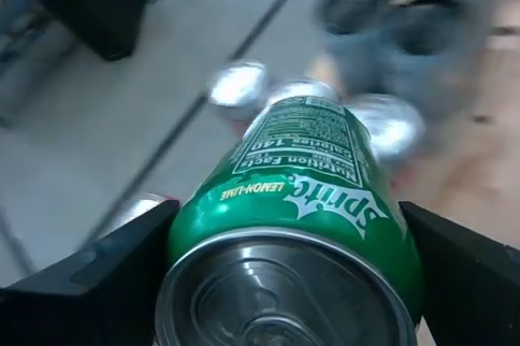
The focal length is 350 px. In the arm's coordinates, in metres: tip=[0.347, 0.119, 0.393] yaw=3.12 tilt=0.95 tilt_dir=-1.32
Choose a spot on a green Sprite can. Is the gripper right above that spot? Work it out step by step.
Green Sprite can: at (294, 206)
Going straight down, the gripper lands at: (286, 216)
Gap right in the picture: about 0.011 m
Gap up in the picture: about -0.013 m (measured parallel to the ground, though from here the point appears above the landing spot)
Picture right, in the arm's axes = (cos(yaw), sin(yaw)) = (cos(3.12), sin(3.12)) = (-1.000, 0.022)
Picture up, in the arm's axes = (-sin(yaw), cos(yaw)) = (-0.022, -1.000)
Move = gap right * picture right + gap up * picture up = 0.011 * (-1.000, 0.022) + (-0.013) * (-0.022, -1.000) = (-0.011, 0.013) m
Target = tip + move = (0.347, 0.119) + (-0.011, 0.013) = (0.336, 0.132) m
Distance to move = sqrt((-0.011)^2 + 0.013^2) = 0.017 m
Lined up (within 0.02 m)? 0.017 < 0.02, so yes
